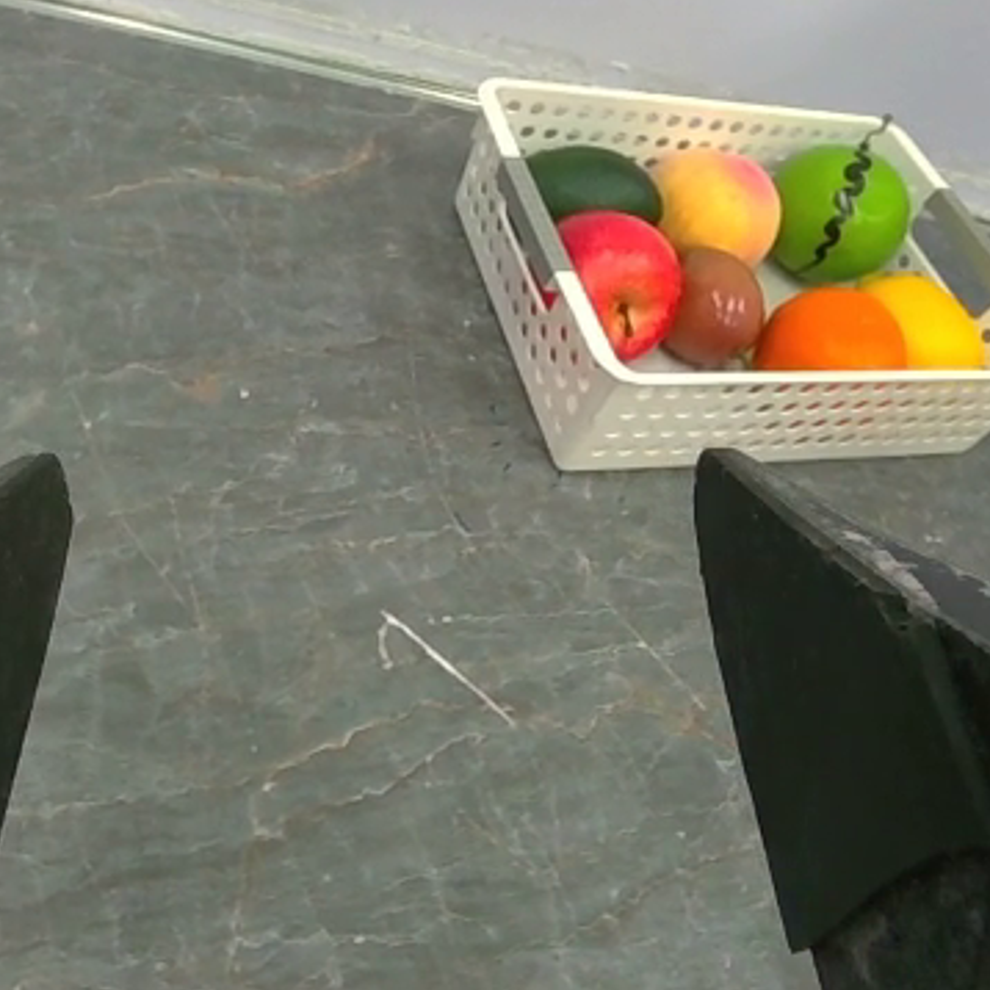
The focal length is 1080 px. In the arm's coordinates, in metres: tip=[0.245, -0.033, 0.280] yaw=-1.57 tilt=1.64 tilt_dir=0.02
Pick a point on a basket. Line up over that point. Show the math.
Basket: at (606, 413)
Going straight down, the gripper lands at: (155, 968)
Error right in the picture ≈ 0.161 m
Error up in the picture ≈ 0.213 m
Picture right, in the arm's axes = (cos(yaw), sin(yaw)) = (cos(-1.57), sin(-1.57)) = (0.001, -1.000)
Picture up, in the arm's axes = (-sin(yaw), cos(yaw)) = (1.000, 0.001)
Move = error right × picture right + error up × picture up = 0.161 × (0.001, -1.000) + 0.213 × (1.000, 0.001) = (0.213, -0.161) m
Target = tip + move = (0.245, -0.033) + (0.213, -0.161) = (0.458, -0.194) m
Distance to move = √(0.213² + (-0.161)²) = 0.267 m
Lined up to begin with (within 0.02 m)? 0.267 ≥ 0.02, so no
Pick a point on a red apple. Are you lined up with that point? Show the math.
Red apple: at (626, 261)
Going straight down, the gripper lands at: (155, 968)
Error right in the picture ≈ 0.176 m
Error up in the picture ≈ 0.298 m
Picture right, in the arm's axes = (cos(yaw), sin(yaw)) = (cos(-1.57), sin(-1.57)) = (0.001, -1.000)
Picture up, in the arm's axes = (-sin(yaw), cos(yaw)) = (1.000, 0.001)
Move = error right × picture right + error up × picture up = 0.176 × (0.001, -1.000) + 0.298 × (1.000, 0.001) = (0.298, -0.176) m
Target = tip + move = (0.245, -0.033) + (0.298, -0.176) = (0.543, -0.209) m
Distance to move = √(0.298² + (-0.176)²) = 0.346 m
Lined up (within 0.02 m)? 0.346 ≥ 0.02, so no
